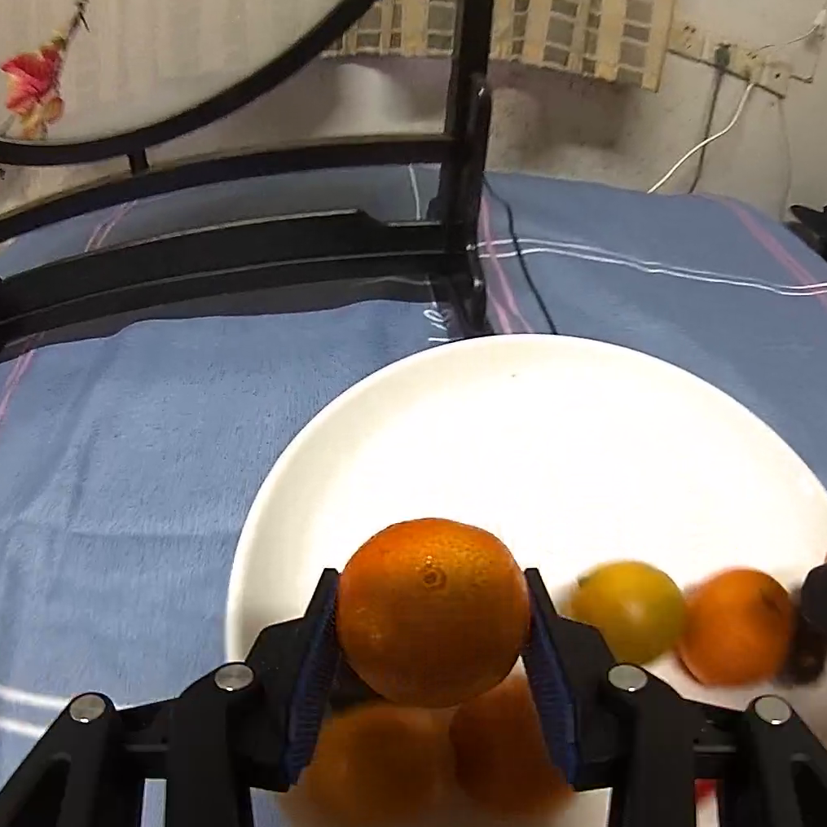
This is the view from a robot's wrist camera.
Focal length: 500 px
| width across the large orange @ (433, 609) (cm) | 4.0 |
| the large orange @ (433, 609)–the white plate @ (582, 450) distance (cm) | 14.6 |
| the large orange @ (433, 609) vs the white plate @ (582, 450) closest | large orange |
